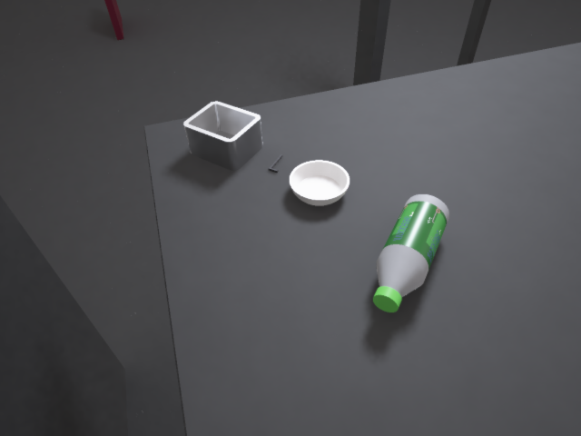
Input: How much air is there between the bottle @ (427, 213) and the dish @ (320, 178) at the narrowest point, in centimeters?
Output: 8.9 cm
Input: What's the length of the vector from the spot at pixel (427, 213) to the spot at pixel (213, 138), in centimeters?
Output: 34.9 cm
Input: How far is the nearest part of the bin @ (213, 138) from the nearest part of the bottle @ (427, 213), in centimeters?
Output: 27.7 cm
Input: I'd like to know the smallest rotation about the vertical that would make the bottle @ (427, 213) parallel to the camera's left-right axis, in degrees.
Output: 61°
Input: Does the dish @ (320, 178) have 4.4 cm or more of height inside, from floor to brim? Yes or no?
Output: No
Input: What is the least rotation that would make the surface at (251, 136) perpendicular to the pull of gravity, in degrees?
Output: 90°
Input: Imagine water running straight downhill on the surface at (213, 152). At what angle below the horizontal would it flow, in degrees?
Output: 90°
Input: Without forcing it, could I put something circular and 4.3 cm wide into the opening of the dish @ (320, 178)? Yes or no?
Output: Yes
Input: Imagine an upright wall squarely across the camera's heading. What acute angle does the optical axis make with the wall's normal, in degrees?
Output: 46°
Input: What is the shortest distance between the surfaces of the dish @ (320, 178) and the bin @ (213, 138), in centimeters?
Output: 9.6 cm
